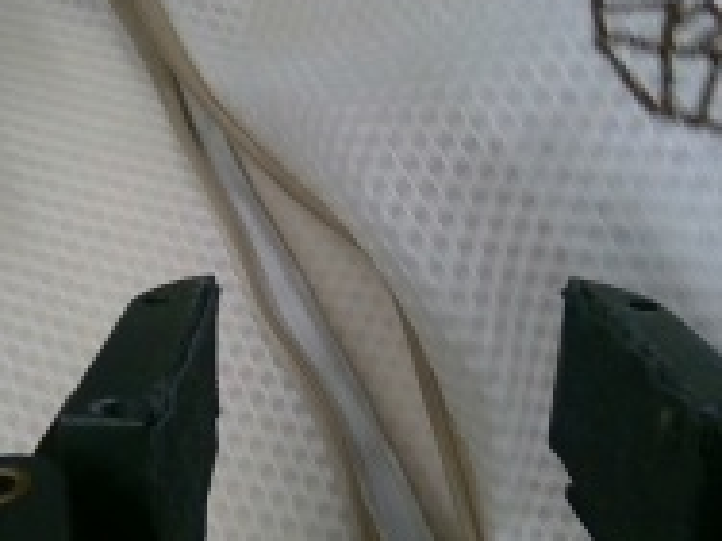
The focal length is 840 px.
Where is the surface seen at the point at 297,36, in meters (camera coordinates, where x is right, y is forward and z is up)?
(-0.014, 0.184, 0.051)

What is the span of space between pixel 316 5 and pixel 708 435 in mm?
140

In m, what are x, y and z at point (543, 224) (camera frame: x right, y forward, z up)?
(0.034, 0.158, 0.009)

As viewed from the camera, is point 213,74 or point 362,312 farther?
point 213,74

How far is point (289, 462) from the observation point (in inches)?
5.88

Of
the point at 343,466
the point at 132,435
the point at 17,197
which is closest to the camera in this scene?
the point at 132,435

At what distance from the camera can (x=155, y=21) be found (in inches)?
7.41

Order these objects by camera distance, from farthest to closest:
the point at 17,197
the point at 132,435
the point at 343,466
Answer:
the point at 17,197 > the point at 343,466 > the point at 132,435

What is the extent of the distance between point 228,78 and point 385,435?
3.34 inches

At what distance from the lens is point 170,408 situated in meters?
0.073

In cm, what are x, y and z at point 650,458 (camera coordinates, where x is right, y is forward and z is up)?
(2.8, 8.1, -1.8)

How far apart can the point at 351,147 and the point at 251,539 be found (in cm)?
7.8

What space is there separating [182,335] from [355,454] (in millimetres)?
73

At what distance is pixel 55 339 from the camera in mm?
157

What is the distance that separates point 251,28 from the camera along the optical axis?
0.186 m

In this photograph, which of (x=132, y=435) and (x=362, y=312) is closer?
(x=132, y=435)

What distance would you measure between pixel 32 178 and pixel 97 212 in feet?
0.056

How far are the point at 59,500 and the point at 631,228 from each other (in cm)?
11.9

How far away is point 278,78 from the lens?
0.589 feet

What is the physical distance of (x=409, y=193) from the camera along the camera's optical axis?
0.165 meters

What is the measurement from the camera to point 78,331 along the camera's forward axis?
15.8cm

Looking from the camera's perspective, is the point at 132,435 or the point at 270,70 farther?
the point at 270,70

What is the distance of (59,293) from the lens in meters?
0.162
